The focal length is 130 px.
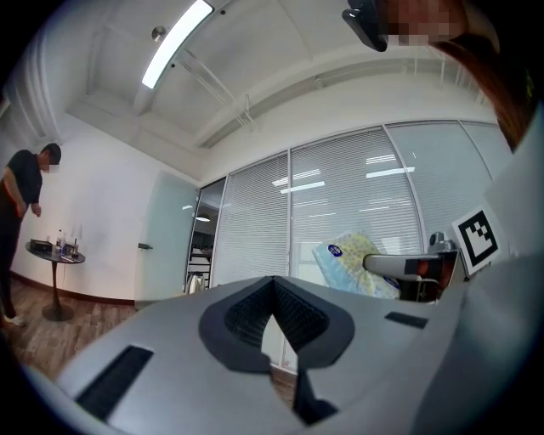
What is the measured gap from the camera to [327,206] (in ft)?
3.599

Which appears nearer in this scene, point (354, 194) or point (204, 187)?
point (354, 194)

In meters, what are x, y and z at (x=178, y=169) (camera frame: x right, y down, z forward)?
(-1.920, -0.943, 2.207)

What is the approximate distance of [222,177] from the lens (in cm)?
210.1

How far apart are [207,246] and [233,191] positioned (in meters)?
1.721

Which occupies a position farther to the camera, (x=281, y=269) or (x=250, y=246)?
(x=250, y=246)

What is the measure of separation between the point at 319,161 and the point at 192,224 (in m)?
2.406

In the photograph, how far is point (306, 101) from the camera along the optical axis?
1.643 metres

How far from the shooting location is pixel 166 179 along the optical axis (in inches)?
73.36

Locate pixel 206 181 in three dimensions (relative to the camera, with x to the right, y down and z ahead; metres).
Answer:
(-1.321, -0.686, 2.375)

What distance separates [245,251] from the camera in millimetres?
1414

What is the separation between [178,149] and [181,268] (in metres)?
2.425

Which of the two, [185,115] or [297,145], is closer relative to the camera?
[297,145]

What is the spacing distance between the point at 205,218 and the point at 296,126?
2721mm

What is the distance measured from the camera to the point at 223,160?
7.532 feet

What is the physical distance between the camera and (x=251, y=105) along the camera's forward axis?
5.813ft

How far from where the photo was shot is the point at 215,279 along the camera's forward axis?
4.980 feet

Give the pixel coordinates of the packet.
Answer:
(350,262)
